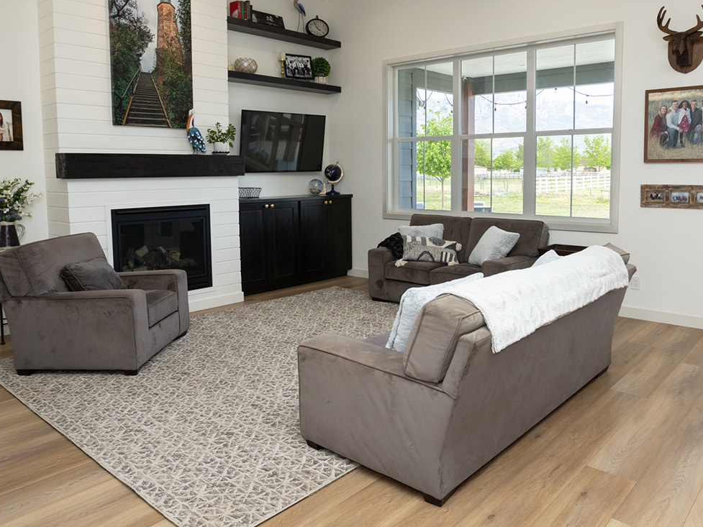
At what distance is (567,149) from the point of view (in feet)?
16.9

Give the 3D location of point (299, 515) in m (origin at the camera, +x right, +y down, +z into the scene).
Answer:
(-0.19, 0.96, 2.28)

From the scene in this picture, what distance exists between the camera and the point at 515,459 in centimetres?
260

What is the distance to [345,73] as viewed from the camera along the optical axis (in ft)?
22.4

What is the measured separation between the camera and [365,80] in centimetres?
662

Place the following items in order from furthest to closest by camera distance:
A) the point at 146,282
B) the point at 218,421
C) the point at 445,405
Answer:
1. the point at 146,282
2. the point at 218,421
3. the point at 445,405

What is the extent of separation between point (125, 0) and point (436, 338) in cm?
436

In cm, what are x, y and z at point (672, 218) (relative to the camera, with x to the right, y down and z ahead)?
(267, -38, 451)

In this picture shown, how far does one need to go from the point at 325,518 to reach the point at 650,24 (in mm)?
4472

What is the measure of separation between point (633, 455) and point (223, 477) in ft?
6.07

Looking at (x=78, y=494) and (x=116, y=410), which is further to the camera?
(x=116, y=410)

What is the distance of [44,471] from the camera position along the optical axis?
268 cm

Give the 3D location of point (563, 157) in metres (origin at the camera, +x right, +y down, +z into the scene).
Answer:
(2.02, -1.01, 5.19)

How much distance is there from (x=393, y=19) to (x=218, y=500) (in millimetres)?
5469

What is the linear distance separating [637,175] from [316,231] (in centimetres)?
353

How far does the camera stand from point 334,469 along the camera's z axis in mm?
2578

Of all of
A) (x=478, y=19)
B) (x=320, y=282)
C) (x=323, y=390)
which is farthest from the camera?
(x=320, y=282)

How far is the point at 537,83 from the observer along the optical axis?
5.26m

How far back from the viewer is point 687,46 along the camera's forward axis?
13.7 ft

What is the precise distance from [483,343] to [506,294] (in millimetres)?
301

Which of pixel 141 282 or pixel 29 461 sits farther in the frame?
pixel 141 282

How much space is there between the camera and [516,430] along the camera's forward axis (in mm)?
2640

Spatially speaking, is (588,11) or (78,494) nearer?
(78,494)
